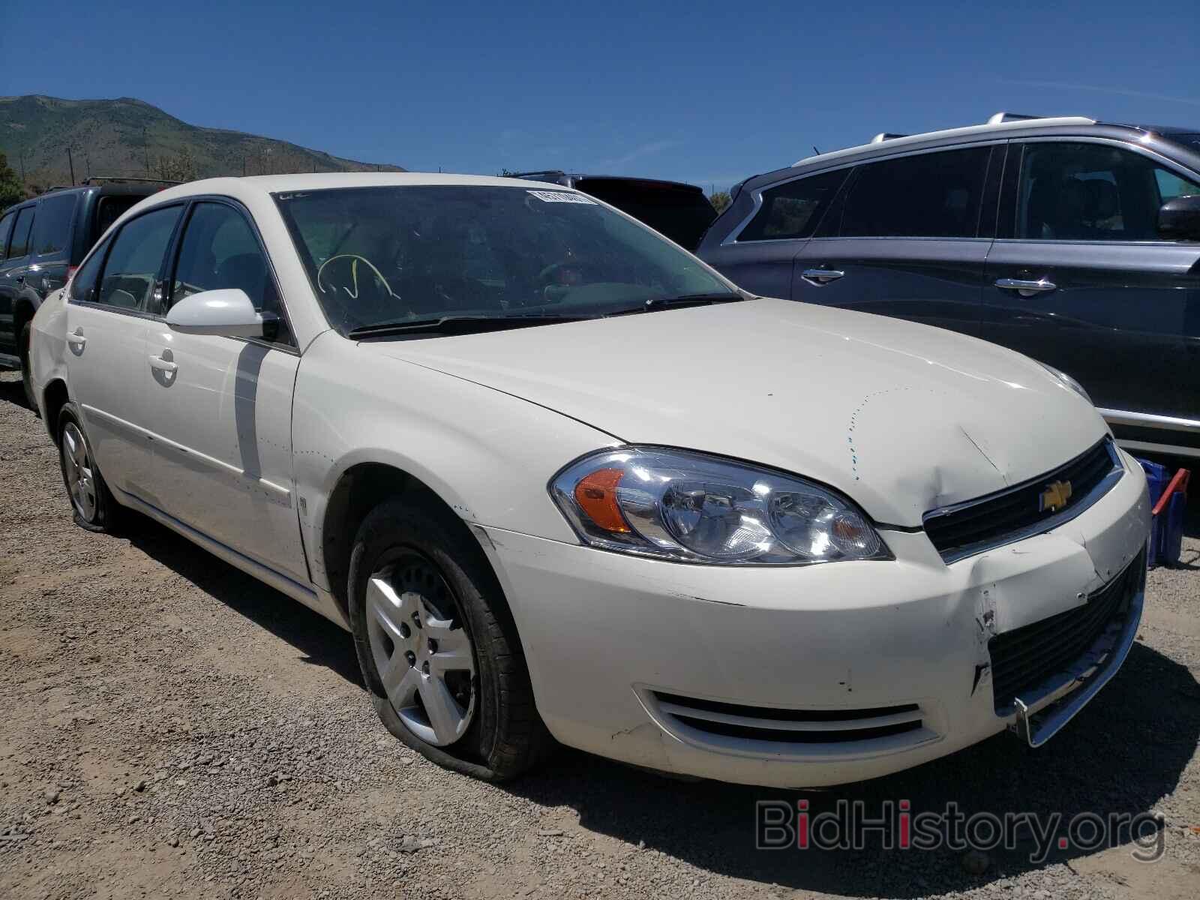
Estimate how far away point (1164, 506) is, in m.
3.545
